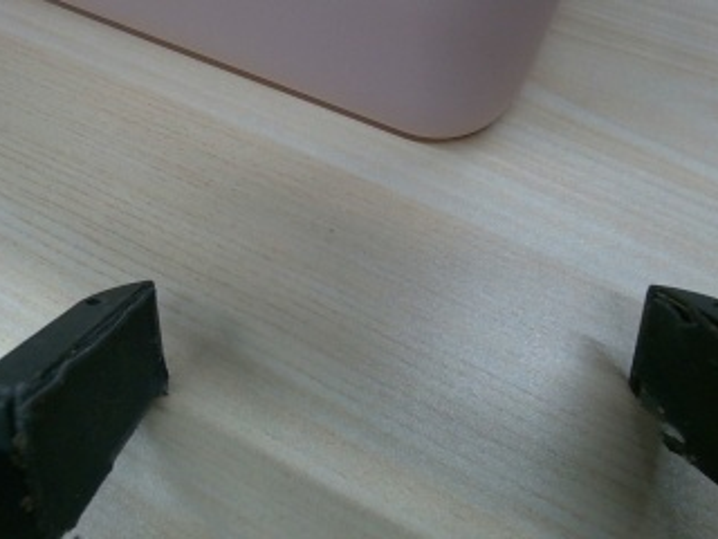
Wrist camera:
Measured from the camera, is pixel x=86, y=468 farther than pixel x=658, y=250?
no
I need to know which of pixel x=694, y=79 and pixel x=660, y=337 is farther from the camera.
pixel x=694, y=79
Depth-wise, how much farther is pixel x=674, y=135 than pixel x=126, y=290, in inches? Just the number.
1.9
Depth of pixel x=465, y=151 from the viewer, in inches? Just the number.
4.9
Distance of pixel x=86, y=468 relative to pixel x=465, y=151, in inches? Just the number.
4.1
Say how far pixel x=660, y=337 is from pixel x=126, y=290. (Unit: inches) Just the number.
3.4
